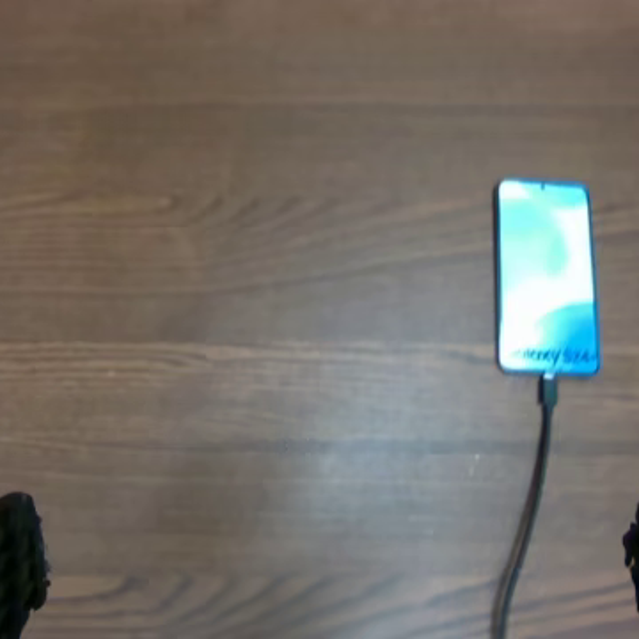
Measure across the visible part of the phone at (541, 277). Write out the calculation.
Physical span ≈ 7.5 cm
Edge pixels: (498, 278), (594, 277)
Span in the image = √((594 - 498)² + (278 - 277)²) = 96 px
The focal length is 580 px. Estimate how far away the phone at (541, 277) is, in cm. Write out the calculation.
Depth = focal length · physical span / span in the image = 580 · 7.5 / 96 = 45.3 cm
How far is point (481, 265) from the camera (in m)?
0.46
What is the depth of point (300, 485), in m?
0.41
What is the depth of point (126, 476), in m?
0.41
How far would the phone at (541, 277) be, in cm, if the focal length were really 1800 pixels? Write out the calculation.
Depth = focal length · physical span / span in the image = 1800 · 7.5 / 96 = 140.6 cm
